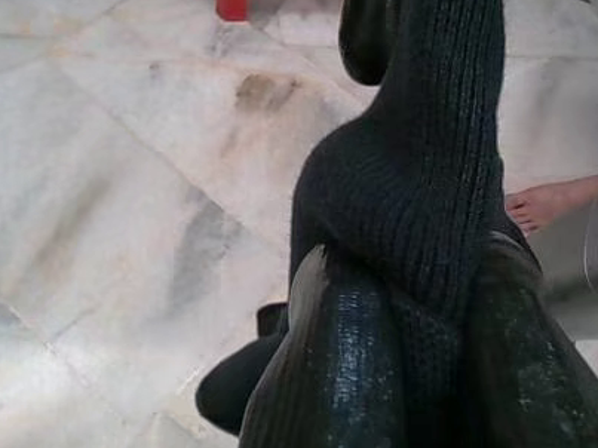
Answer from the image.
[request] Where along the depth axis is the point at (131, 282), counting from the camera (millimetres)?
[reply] 918 millimetres.
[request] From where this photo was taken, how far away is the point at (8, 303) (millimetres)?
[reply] 915 millimetres.
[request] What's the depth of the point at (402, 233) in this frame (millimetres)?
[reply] 70 millimetres.
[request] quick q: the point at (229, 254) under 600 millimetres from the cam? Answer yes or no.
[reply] No.
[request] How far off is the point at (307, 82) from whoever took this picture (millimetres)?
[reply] 1085 millimetres.
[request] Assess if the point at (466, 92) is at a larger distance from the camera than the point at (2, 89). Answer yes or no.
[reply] No.
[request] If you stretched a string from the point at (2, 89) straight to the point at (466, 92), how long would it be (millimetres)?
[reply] 1166 millimetres.
